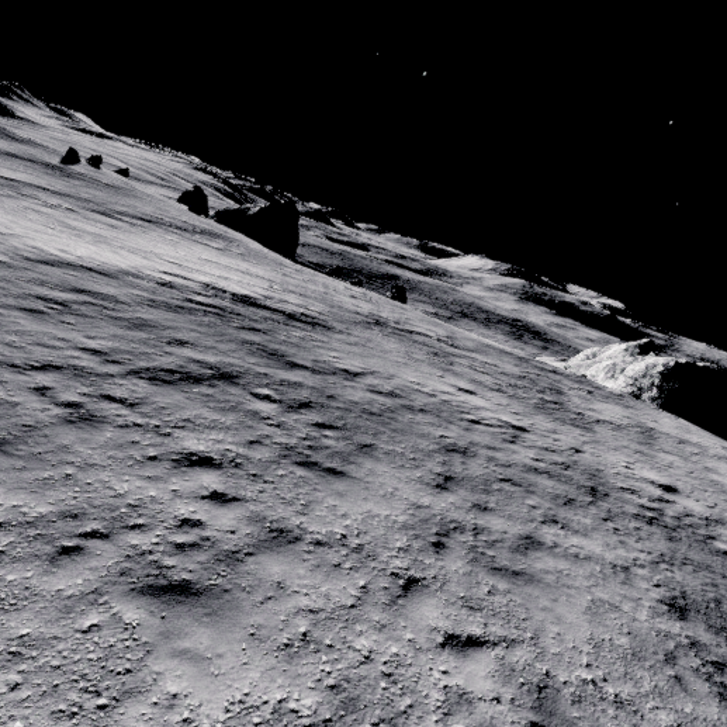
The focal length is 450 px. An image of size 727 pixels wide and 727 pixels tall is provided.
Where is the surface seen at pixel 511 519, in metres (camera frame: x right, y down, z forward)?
(3.32, 3.47, 10.46)

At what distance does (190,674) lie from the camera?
16.1 feet

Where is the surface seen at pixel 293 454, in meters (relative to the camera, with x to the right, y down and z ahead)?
(-1.48, 1.88, 9.61)

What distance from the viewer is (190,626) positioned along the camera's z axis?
5.37 meters

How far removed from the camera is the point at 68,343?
1050 centimetres

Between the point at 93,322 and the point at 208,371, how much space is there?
139 inches

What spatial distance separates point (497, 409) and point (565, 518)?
285 inches

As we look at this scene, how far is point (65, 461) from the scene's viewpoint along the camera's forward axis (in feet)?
22.9

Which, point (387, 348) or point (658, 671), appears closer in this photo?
point (658, 671)

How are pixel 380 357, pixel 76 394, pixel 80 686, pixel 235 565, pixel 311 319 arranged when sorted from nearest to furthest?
1. pixel 80 686
2. pixel 235 565
3. pixel 76 394
4. pixel 380 357
5. pixel 311 319

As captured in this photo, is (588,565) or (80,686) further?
(588,565)

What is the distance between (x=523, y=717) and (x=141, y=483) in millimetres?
6115

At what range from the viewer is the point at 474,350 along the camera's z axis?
29016 millimetres

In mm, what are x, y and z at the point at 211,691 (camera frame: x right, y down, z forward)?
(-1541, 3295, 4823)

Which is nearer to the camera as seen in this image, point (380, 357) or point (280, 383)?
point (280, 383)

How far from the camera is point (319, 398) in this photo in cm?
1295

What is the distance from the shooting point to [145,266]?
19.8m

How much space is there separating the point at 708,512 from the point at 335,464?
14.0 m

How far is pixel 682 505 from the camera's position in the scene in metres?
15.6

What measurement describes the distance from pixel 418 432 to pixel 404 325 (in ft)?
53.5

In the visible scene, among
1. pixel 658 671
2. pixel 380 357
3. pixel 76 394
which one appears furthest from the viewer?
pixel 380 357

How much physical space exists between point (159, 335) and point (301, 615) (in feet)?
31.2

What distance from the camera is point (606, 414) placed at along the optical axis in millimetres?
24929
